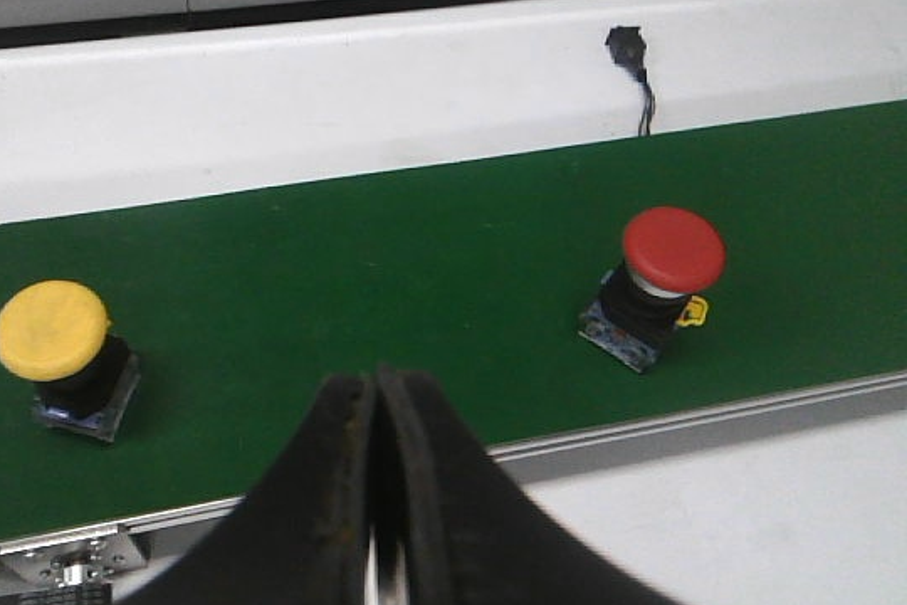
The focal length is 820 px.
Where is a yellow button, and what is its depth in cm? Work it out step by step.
Location: (51, 330)
Opposite edges: (15, 295), (85, 365)
Apparent size = sqrt((85 - 15)^2 + (365 - 295)^2) = 99 px
True size: about 3.6 cm
Distance = focal length * true size / apparent size = 820 * 3.6 / 99 = 29.8 cm
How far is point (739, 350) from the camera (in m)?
0.374
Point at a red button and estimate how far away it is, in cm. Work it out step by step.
Location: (674, 249)
Opposite edges: (623, 250), (724, 250)
Apparent size = 724 - 623 = 101 px
True size: about 3.8 cm
Distance = focal length * true size / apparent size = 820 * 3.8 / 101 = 30.9 cm
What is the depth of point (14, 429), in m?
0.340
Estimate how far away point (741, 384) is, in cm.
36.6
